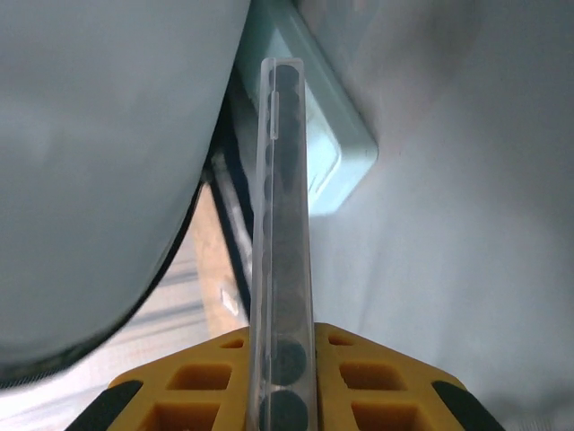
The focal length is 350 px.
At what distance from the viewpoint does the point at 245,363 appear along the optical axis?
6.9 centimetres

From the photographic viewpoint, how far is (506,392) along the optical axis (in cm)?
13.4

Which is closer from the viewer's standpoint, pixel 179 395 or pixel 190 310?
pixel 179 395

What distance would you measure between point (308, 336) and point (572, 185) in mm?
98

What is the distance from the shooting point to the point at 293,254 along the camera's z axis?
0.07m

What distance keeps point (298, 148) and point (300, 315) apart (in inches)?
1.51

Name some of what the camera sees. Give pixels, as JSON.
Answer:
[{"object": "thin clear plastic case", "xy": [282, 224]}, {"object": "pale teal box", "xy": [334, 153]}]

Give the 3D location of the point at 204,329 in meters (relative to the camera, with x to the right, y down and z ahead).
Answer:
(-0.179, 0.260, 0.787)

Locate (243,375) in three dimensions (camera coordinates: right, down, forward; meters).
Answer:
(-0.008, 0.030, 0.065)

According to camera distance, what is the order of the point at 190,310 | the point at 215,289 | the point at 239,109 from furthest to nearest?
1. the point at 190,310
2. the point at 215,289
3. the point at 239,109

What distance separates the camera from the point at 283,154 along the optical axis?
0.08 metres

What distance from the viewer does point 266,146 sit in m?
0.08

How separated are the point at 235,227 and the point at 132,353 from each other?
24.00 inches

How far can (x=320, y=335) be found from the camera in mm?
82

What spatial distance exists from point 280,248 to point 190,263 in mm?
770

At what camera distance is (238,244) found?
0.809 ft

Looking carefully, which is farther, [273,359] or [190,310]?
[190,310]

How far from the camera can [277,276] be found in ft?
0.22
